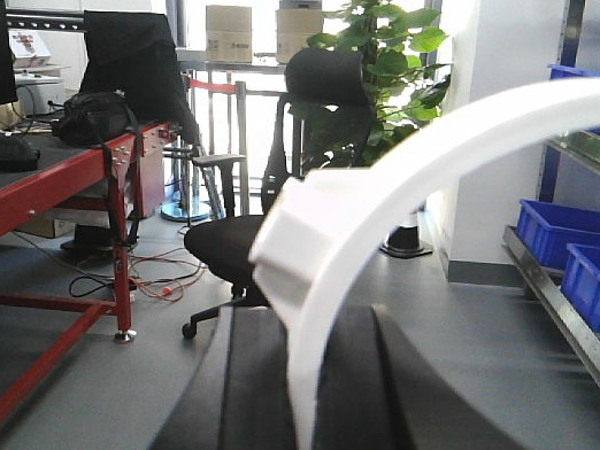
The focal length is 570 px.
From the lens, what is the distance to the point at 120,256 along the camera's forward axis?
2.083 meters

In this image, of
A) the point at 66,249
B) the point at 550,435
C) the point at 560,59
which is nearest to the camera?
the point at 550,435

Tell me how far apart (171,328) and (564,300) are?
142.8 cm

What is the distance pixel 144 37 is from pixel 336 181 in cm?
221.6

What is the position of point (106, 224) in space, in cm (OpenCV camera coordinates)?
(-70.7, -0.3, 207.6)

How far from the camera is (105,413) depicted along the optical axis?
180.0cm

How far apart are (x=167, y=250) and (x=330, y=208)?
293.6 centimetres

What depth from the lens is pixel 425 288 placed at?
2.598 m

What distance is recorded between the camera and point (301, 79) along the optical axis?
86.42 inches

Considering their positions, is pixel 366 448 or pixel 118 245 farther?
pixel 118 245

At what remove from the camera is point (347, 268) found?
0.083 metres

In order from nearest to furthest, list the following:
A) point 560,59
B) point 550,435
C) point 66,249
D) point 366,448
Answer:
point 366,448
point 550,435
point 560,59
point 66,249

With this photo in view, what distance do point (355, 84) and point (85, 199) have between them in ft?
3.479

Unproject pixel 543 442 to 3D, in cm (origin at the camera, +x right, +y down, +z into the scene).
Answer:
(71.2, 63.7, 170.6)

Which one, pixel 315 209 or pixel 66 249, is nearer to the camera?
pixel 315 209

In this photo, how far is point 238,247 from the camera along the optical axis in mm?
2018

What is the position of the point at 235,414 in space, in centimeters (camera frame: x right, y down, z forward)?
(-0.9, 2.6, 8.0)

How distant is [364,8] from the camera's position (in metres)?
2.812

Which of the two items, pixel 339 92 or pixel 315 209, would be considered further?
pixel 339 92

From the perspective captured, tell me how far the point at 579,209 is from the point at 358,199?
93.26 inches

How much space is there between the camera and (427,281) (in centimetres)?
265.7

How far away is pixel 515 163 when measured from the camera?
2346mm

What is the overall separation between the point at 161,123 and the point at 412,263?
4.548ft
